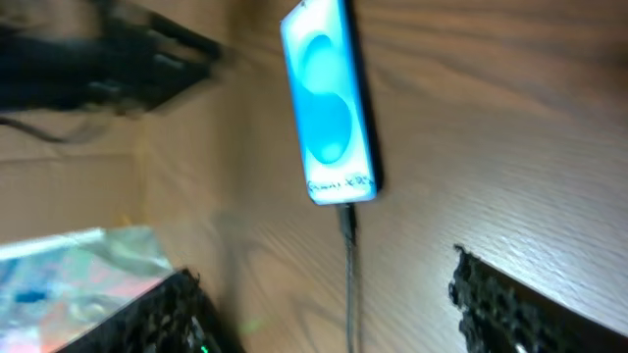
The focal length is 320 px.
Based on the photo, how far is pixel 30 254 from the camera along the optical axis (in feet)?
2.54

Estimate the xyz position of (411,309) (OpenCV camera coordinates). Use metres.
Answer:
(0.066, 0.088, 0.208)

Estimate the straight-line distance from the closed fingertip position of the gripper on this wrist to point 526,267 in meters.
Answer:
0.12

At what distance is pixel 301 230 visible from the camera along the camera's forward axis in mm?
297

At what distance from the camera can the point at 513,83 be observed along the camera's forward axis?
148 millimetres

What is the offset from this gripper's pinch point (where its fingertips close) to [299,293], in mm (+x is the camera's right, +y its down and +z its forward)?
(-11, 81, 215)

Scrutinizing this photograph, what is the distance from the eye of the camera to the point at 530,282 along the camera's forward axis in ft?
0.50

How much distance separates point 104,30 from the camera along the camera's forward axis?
0.762 ft

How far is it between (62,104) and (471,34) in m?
0.28

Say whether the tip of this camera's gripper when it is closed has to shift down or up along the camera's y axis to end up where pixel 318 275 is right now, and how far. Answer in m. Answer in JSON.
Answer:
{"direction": "down", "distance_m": 0.054}

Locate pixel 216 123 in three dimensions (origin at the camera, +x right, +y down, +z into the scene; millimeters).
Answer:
(-127, -70, 428)

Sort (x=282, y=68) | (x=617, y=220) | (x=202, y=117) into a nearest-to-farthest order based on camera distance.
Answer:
(x=617, y=220), (x=282, y=68), (x=202, y=117)

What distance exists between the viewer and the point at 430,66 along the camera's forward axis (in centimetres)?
18.0

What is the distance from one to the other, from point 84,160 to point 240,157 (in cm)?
60.9

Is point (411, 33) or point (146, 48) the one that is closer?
point (411, 33)

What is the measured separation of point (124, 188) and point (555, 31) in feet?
3.08

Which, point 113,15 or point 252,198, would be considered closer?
point 113,15

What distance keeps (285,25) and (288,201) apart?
0.16 m

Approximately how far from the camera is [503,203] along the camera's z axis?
0.16m

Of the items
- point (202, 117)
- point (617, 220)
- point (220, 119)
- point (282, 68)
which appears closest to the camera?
point (617, 220)

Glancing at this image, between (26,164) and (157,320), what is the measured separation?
0.86 metres

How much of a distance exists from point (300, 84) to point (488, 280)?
209 mm

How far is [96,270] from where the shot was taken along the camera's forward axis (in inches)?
34.69

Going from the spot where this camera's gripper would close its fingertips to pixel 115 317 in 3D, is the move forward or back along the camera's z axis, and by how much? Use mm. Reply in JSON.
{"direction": "back", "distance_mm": 26}

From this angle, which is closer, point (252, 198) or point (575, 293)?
point (575, 293)

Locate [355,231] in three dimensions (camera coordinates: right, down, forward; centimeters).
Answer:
(3.4, 4.3, 24.1)

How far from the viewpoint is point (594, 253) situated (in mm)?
132
